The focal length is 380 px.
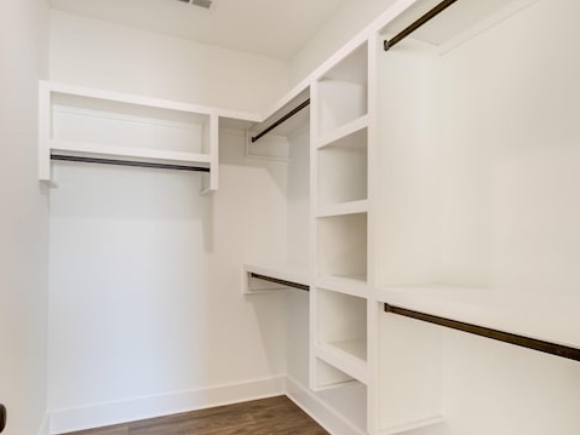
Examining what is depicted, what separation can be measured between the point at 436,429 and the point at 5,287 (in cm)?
186

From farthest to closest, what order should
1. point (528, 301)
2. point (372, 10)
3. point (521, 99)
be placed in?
point (372, 10) > point (521, 99) > point (528, 301)

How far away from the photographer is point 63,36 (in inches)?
96.4

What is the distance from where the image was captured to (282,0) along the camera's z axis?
7.64 ft

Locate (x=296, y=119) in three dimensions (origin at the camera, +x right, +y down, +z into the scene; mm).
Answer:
(41, -645, 2513)

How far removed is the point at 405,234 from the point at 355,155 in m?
0.58

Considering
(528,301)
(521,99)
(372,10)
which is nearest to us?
(528,301)

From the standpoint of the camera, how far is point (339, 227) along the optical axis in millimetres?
1882

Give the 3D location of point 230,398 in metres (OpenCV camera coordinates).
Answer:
(-0.44, 1.34, 2.76)

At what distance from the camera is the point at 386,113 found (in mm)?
1476

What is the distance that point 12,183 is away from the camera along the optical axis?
160cm

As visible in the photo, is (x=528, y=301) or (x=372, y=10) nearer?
(x=528, y=301)

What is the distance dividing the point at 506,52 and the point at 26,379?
249 cm

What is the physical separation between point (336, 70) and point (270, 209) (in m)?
1.40

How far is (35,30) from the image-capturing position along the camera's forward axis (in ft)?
6.68

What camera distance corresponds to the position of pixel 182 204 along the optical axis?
8.89ft

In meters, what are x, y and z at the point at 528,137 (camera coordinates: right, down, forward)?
(0.83, -0.28, 1.30)

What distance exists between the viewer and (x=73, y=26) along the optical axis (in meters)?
2.47

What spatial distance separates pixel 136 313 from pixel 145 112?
1335 mm

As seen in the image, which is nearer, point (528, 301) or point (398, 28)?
point (528, 301)

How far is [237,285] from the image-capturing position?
2850mm

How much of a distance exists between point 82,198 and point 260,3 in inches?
65.2

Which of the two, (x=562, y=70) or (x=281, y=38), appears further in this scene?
(x=281, y=38)
